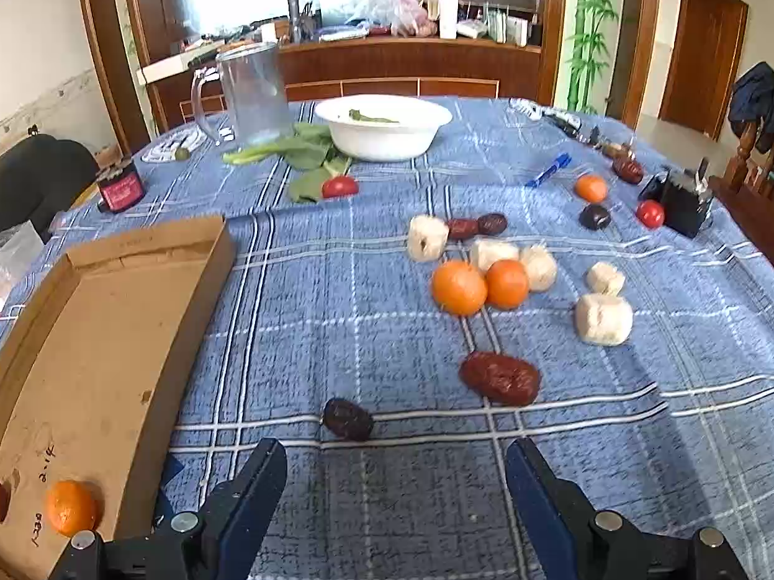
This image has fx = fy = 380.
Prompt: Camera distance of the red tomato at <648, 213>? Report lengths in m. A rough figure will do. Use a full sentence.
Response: From the lens, the red tomato at <648, 213> is about 0.30 m away.

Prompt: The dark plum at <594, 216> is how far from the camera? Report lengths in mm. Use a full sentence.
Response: Looking through the camera, the dark plum at <594, 216> is about 300 mm away.

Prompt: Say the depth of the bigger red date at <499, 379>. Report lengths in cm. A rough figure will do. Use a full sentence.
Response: The bigger red date at <499, 379> lies at roughly 19 cm from the camera.

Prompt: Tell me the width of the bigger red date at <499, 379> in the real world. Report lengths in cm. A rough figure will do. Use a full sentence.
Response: A grasp on the bigger red date at <499, 379> requires a jaw opening of about 3 cm.

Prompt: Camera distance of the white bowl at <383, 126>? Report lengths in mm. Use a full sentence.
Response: Measured from the camera, the white bowl at <383, 126> is 329 mm away.

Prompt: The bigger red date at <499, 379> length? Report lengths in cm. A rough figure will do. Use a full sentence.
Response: Taking its longest dimension, the bigger red date at <499, 379> measures about 5 cm.

